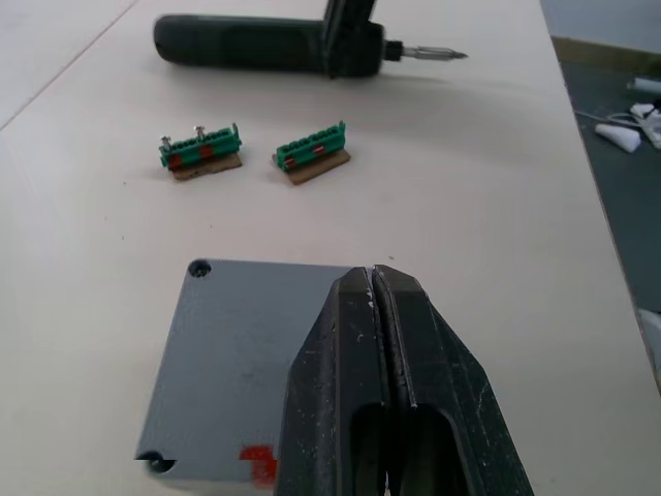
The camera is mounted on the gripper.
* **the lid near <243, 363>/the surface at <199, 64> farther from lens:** the surface at <199, 64>
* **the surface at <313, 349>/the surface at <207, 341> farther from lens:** the surface at <207, 341>
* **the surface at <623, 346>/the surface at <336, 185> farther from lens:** the surface at <336, 185>
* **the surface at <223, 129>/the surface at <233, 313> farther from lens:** the surface at <223, 129>
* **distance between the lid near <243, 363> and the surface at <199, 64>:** 257mm
